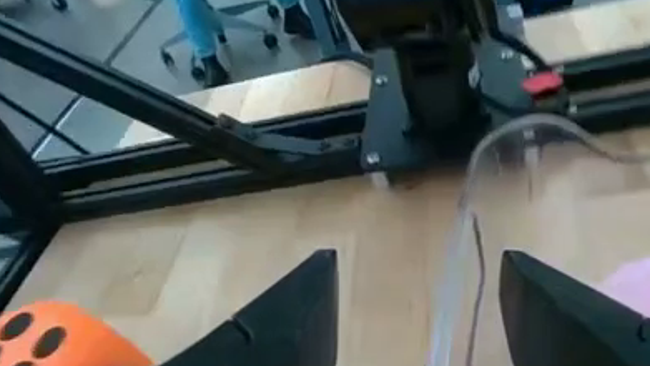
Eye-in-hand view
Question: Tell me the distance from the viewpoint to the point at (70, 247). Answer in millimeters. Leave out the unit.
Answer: 462

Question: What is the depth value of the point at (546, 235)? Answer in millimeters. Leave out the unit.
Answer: 312

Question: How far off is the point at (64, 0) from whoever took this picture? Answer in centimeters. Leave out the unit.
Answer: 439.8

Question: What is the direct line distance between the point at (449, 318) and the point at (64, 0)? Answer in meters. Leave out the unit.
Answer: 4.842

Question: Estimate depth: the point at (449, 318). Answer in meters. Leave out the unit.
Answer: 0.294

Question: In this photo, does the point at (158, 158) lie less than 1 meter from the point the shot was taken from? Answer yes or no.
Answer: Yes

